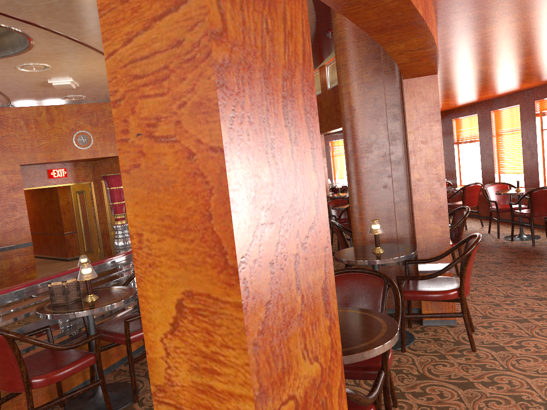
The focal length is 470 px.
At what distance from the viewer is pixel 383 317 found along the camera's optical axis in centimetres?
220

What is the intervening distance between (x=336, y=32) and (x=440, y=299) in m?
2.52

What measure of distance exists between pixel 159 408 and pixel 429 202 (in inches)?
131

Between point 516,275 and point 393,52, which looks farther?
point 516,275

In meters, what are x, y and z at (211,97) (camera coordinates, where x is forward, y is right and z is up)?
(0.77, -0.10, 0.18)

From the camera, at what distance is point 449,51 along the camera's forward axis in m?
3.89

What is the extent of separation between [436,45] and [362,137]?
1.61 m

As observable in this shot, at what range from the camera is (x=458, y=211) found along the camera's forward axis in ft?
17.3

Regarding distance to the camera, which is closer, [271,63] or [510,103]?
[271,63]

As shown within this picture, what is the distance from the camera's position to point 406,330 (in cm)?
394

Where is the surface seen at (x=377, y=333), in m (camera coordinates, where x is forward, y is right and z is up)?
(2.01, 0.44, -0.52)

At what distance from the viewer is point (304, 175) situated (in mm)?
978

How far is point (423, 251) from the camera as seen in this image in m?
3.93

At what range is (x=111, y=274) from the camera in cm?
391

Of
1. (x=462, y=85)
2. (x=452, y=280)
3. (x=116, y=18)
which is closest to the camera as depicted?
(x=116, y=18)

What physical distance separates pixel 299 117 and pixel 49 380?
95.9 inches

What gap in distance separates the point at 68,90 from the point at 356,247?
6.63 meters

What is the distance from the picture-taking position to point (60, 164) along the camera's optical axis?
1023cm

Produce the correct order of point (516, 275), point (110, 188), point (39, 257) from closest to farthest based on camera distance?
point (516, 275) → point (110, 188) → point (39, 257)

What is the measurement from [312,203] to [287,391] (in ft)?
1.24

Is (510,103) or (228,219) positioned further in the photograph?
(510,103)

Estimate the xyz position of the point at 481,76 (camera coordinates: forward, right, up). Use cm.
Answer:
(550, 242, 158)

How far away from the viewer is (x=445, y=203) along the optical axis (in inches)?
151
